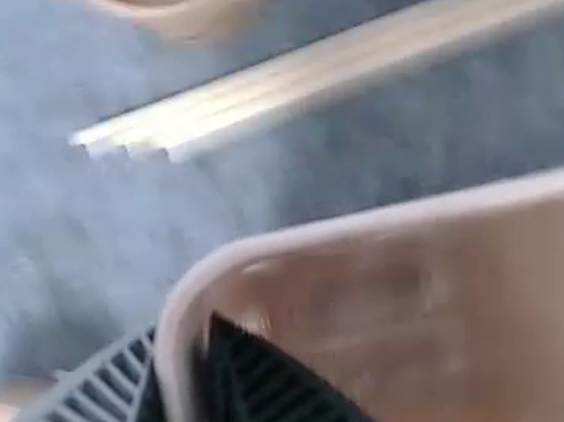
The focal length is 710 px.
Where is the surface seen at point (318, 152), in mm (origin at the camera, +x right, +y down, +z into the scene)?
(13, -22, 266)

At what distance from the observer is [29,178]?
10.77 inches

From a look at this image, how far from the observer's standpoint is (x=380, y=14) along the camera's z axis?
264 millimetres

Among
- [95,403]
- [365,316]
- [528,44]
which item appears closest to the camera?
[95,403]

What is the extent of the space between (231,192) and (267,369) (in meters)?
0.16

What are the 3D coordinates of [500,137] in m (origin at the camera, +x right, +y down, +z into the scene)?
(0.079, -0.027, 0.260)

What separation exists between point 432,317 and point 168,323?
12.1 cm

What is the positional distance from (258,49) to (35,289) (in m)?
0.13

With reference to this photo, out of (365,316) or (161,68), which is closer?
(365,316)

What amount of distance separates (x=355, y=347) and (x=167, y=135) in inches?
4.30

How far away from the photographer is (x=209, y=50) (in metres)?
0.27

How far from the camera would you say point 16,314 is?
0.28 metres

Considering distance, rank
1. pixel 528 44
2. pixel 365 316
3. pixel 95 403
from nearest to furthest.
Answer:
pixel 95 403 < pixel 365 316 < pixel 528 44

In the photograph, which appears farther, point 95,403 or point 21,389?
point 21,389

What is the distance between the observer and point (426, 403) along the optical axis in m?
0.22

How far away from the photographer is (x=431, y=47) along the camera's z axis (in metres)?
0.26

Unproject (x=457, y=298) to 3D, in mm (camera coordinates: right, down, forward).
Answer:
(50, 25, 205)

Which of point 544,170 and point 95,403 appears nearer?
point 95,403

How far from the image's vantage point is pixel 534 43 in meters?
0.26

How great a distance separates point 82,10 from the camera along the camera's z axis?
27.0 centimetres

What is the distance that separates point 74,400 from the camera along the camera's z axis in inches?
3.88

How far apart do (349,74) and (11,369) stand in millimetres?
174

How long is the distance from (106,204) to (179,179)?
3.1 cm
